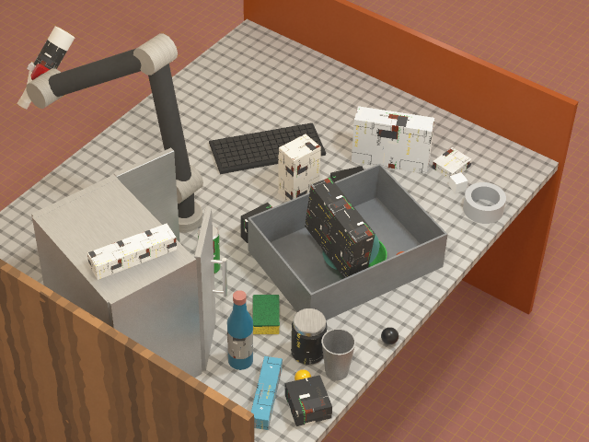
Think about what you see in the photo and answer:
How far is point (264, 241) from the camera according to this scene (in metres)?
3.24

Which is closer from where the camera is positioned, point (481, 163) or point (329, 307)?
point (329, 307)

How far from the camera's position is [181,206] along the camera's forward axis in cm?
336.9

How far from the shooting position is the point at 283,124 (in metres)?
3.72

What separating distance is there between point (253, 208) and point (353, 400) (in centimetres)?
66.6

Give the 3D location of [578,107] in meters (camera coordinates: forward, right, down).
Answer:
(4.786, 1.036, -0.415)

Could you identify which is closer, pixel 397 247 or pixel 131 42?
pixel 397 247

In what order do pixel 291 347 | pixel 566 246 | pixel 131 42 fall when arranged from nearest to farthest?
pixel 291 347 < pixel 566 246 < pixel 131 42

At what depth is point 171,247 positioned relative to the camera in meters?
2.81

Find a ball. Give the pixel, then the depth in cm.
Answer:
(389,336), 312.8 cm

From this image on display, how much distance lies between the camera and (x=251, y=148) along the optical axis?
3621mm

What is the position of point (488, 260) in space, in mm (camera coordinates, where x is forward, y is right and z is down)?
(4041, 597, 121)

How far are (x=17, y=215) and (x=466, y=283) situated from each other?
1.48 metres

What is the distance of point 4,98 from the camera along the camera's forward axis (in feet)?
15.63

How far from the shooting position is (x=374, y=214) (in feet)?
11.38

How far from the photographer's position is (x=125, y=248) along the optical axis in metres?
2.77

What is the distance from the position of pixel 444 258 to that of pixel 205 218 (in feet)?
2.36

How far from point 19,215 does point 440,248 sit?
1103 millimetres
